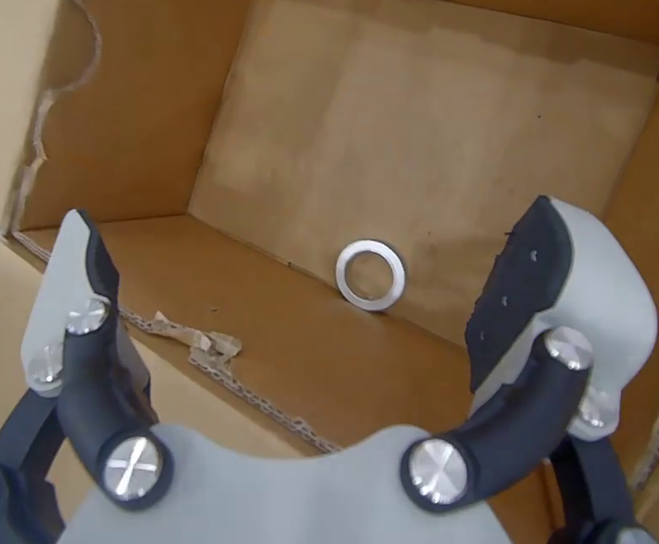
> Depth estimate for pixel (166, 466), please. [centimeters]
6.2
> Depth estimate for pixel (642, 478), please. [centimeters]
13.5
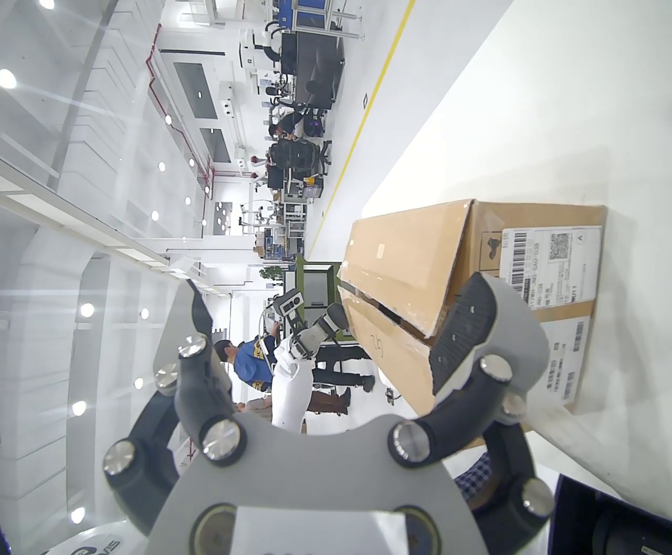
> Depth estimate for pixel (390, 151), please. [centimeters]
209.2
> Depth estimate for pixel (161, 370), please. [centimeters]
7.9
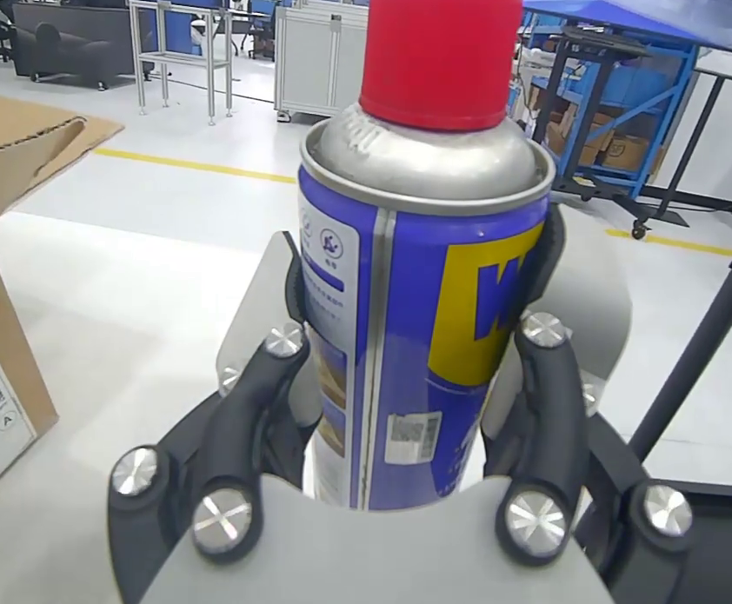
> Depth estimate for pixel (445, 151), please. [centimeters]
8.0
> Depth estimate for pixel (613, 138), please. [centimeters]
253.0
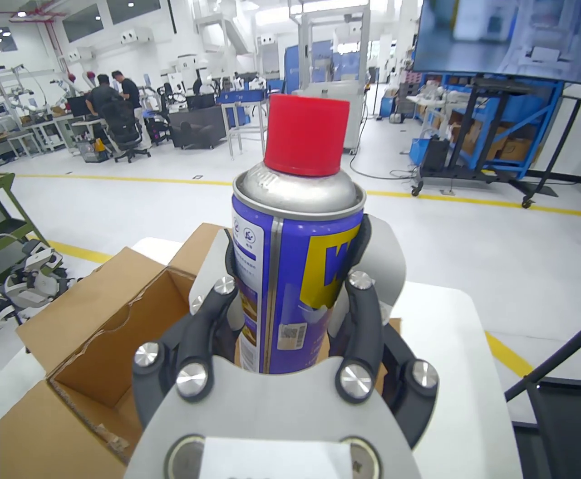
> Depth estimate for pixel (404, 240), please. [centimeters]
160.9
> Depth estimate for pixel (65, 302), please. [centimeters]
35.5
